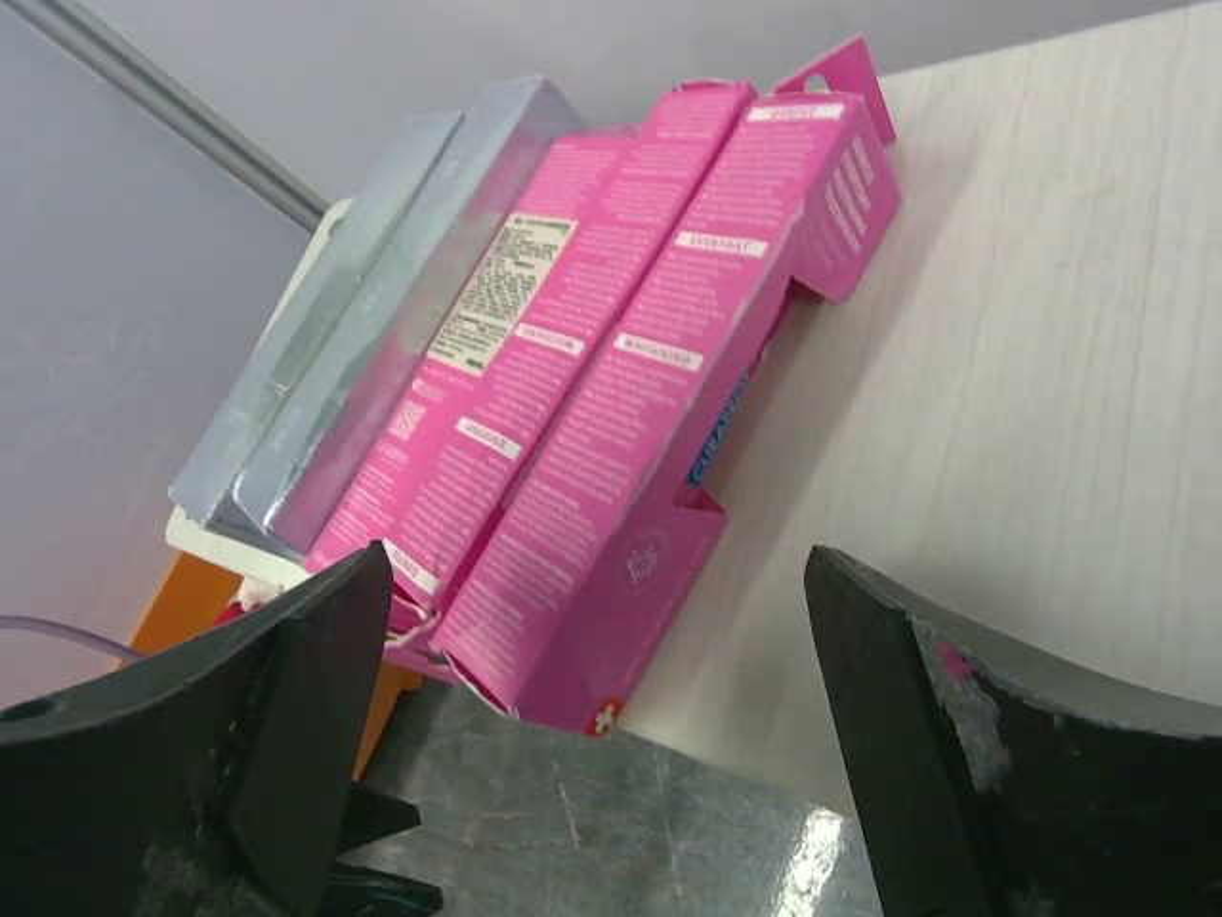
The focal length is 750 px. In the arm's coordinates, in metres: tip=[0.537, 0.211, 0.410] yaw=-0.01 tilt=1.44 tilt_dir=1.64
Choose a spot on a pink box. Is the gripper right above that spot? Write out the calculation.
Pink box: at (566, 602)
Going straight down, the gripper lands at: (692, 625)
Error right in the image ≈ -0.012 m
Error up in the image ≈ -0.003 m
Image right, in the arm's axes = (cos(yaw), sin(yaw)) = (cos(-0.01), sin(-0.01)) = (1.000, -0.010)
Image up, in the arm's axes = (-sin(yaw), cos(yaw)) = (0.010, 1.000)
Move = error right × image right + error up × image up = -0.012 × (1.000, -0.010) + (-0.003) × (0.010, 1.000) = (-0.012, -0.003) m
New position = tip + move = (0.537, 0.211) + (-0.012, -0.003) = (0.525, 0.208) m
Length of the move = √((-0.012)² + (-0.003)²) = 0.012 m
Lined up (within 0.02 m)? 0.012 < 0.02, so yes
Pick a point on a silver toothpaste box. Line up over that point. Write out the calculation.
Silver toothpaste box: at (302, 467)
Going straight down, the gripper lands at: (692, 625)
Error right in the image ≈ -0.100 m
Error up in the image ≈ 0.053 m
Image right, in the arm's axes = (cos(yaw), sin(yaw)) = (cos(-0.01), sin(-0.01)) = (1.000, -0.010)
Image up, in the arm's axes = (-sin(yaw), cos(yaw)) = (0.010, 1.000)
Move = error right × image right + error up × image up = -0.100 × (1.000, -0.010) + 0.053 × (0.010, 1.000) = (-0.099, 0.054) m
New position = tip + move = (0.537, 0.211) + (-0.099, 0.054) = (0.438, 0.265) m
Length of the move = √((-0.099)² + 0.054²) = 0.113 m
Lined up before moving (within 0.02 m)? 0.113 ≥ 0.02, so no
